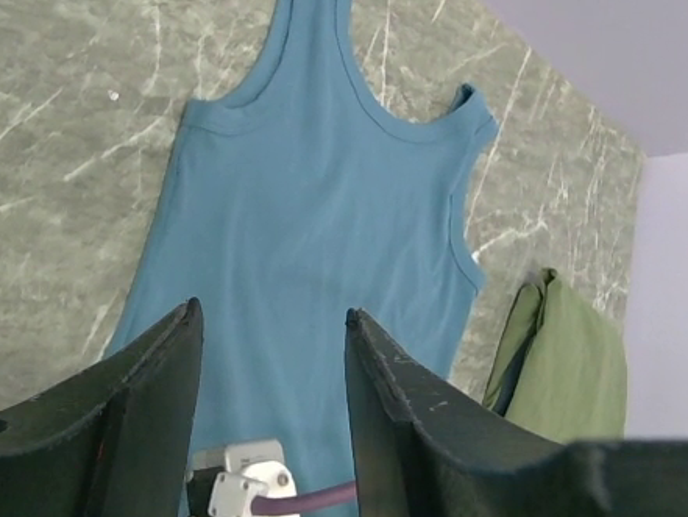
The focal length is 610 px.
If you stretched a string from the spot at (475, 247) straight to the spot at (500, 42), how long would it be? Report lengths in inches. No need to be exact. Answer: Measured point to point, the spot at (475, 247) and the spot at (500, 42) are 9 inches apart.
Camera-to-spot at (543, 403) range? Report lengths in inches. No need to be exact. Answer: The range from the camera to the spot at (543, 403) is 26 inches.
I'm wondering how far the spot at (35, 383) is from the spot at (534, 425). Report lengths in inches. No need to be exact. Answer: A straight line from the spot at (534, 425) to the spot at (35, 383) would be 19 inches long.
